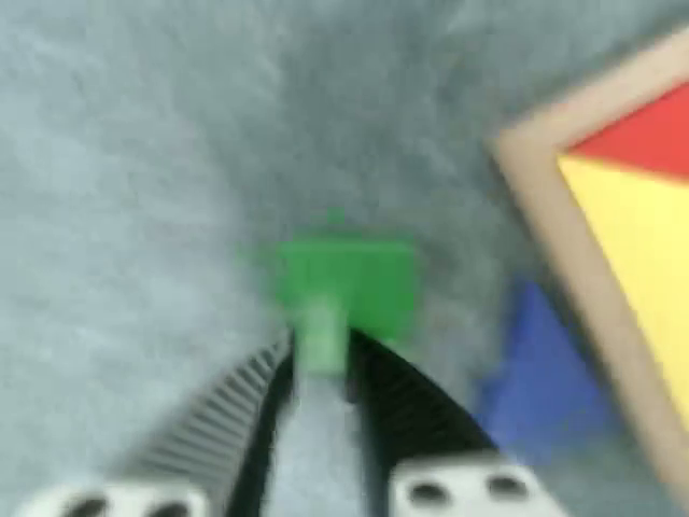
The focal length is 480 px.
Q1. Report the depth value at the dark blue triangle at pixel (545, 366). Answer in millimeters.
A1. around 125 millimeters

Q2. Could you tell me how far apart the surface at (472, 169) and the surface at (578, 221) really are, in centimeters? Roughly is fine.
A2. around 3 centimeters

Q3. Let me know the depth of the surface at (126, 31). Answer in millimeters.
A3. around 110 millimeters

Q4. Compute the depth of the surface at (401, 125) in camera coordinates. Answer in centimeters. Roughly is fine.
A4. around 11 centimeters

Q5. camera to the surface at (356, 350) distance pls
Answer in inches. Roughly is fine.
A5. around 5 inches

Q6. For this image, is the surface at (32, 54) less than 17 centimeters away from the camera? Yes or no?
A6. yes

